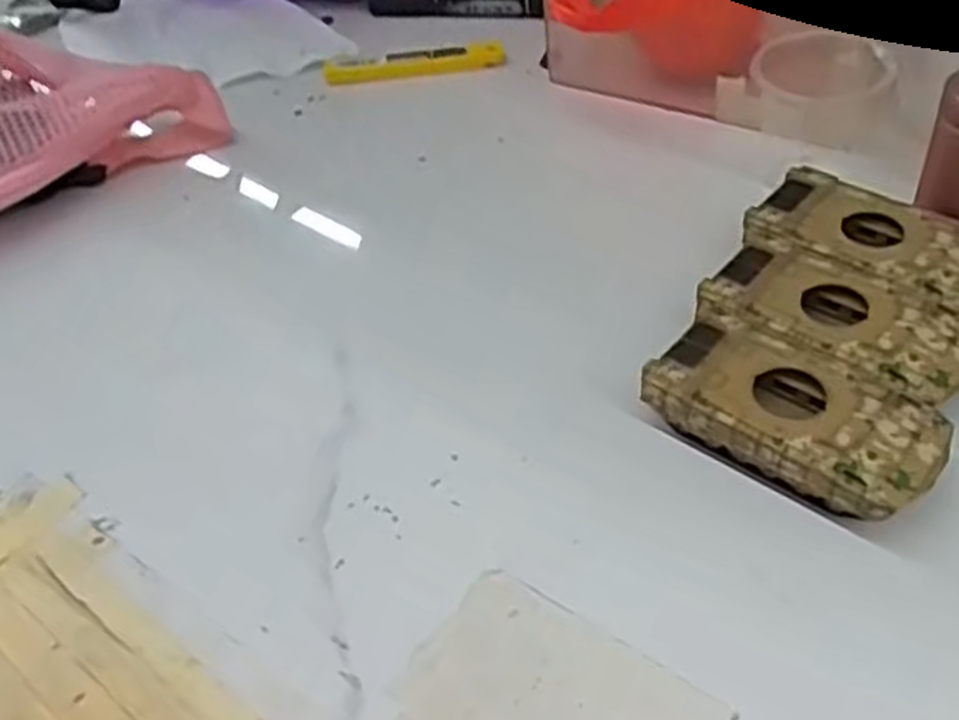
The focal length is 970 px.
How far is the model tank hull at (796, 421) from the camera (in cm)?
33.9
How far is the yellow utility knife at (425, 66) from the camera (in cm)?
56.1
